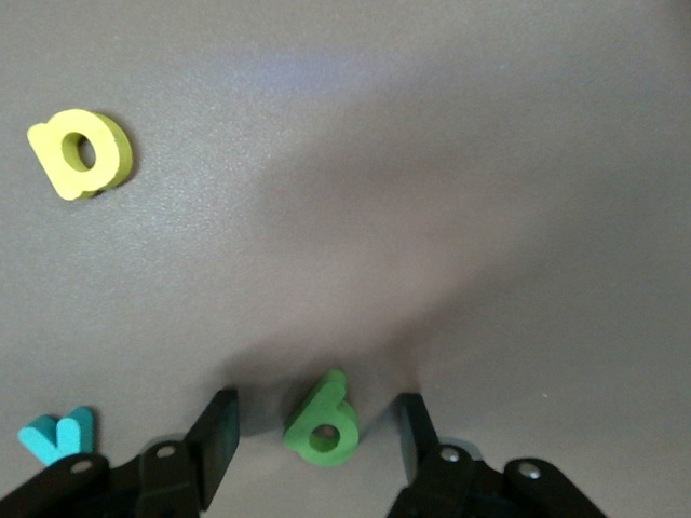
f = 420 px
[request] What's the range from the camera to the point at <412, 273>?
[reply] About 0.140 m.
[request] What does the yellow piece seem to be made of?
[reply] It seems to be made of foam.
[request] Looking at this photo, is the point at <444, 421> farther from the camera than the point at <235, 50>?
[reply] Yes.
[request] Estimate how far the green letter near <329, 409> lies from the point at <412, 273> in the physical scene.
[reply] About 0.055 m.
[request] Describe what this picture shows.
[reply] A black two-fingered gripper is over a plain grey surface with yellow, green and blue letter-like shapes on it.
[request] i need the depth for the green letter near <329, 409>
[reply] About 0.145 m.
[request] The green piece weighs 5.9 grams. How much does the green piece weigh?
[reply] The green piece weighs 5.9 grams.
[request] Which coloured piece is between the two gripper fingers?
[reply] The green letter-like piece is between the two fingers.
